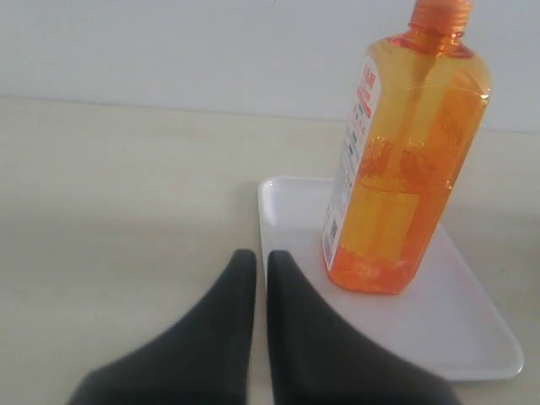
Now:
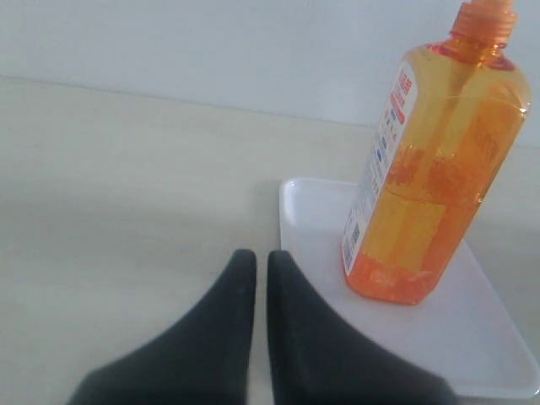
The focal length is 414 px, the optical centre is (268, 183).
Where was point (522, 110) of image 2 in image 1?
[484, 97]
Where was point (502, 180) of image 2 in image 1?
[475, 165]
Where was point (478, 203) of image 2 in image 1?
[449, 190]
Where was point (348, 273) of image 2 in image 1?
[329, 268]
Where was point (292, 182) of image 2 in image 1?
[270, 182]
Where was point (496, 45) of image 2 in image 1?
[454, 35]
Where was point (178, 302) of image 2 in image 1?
[161, 312]
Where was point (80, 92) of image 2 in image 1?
[48, 105]
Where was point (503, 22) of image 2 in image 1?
[459, 11]
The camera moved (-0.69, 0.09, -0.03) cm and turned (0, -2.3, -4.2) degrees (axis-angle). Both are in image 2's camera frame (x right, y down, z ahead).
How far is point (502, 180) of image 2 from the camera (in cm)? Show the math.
In image 1: (475, 165)
Lens distortion: small
Corrected for the turn = (475, 165) rotated by (0, 2.3, 4.2) degrees = (497, 181)
Parallax in x = 497 − 502 = -5 px, too small to triangulate
Depth by eye ≈ 60.0 cm
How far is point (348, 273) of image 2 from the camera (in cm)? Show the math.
In image 1: (329, 268)
Lens distortion: small
Corrected for the turn = (329, 268) rotated by (0, 2.3, 4.2) degrees = (340, 273)
Parallax in x = 340 − 348 = -8 px, too small to triangulate
Depth by eye ≈ 37.2 cm
